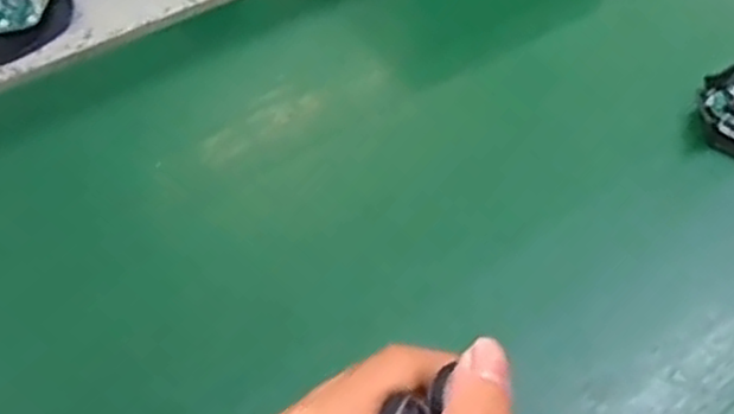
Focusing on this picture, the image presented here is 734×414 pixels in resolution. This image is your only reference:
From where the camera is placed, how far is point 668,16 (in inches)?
23.00

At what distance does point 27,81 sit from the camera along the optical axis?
441mm

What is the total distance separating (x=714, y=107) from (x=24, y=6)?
1.193 feet

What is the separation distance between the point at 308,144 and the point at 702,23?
315 millimetres

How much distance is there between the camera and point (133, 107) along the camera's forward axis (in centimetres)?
46.6

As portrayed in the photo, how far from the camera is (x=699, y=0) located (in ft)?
2.012

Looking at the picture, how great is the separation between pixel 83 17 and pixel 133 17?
2.6 cm

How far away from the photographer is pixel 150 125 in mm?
468

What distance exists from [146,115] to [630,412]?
0.293 metres

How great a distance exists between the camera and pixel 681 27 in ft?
1.935

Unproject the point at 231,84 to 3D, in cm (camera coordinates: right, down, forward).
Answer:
(-7.7, -7.0, 48.6)

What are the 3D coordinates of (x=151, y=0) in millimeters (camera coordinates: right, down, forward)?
(-120, -115, 474)

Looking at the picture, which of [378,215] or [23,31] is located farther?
[378,215]

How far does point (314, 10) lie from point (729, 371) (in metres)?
0.297

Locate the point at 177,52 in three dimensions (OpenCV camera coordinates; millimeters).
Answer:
(-105, -86, 475)

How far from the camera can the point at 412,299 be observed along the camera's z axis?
48.7 centimetres

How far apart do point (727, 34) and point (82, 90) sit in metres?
0.451

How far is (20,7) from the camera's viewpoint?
450 mm

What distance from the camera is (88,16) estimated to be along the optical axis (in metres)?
0.462
